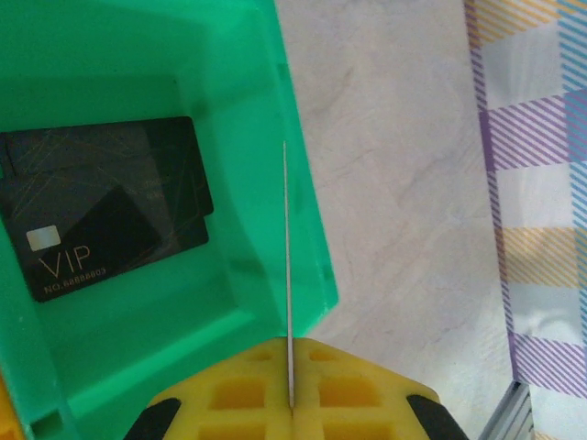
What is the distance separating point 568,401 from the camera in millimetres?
543

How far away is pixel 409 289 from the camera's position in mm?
353

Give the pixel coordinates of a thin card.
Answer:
(286, 258)

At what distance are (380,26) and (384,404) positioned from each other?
0.344 meters

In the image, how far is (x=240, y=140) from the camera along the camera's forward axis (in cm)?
17.6

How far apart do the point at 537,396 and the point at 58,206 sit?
0.713 meters

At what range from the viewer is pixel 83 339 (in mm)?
165

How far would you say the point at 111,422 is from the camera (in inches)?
5.88

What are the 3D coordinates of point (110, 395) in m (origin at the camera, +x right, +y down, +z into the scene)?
(-0.081, 0.079, 0.162)

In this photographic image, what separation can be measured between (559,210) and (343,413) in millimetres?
562

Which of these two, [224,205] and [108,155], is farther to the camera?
[224,205]

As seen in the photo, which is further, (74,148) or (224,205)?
(224,205)

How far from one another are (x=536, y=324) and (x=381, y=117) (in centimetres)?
44.6

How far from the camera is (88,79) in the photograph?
168mm

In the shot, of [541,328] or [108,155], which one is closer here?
[108,155]

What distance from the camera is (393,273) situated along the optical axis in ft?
1.101

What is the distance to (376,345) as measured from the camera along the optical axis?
1.045ft

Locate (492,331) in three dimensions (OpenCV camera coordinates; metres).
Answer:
(0.277, 0.150, 0.486)
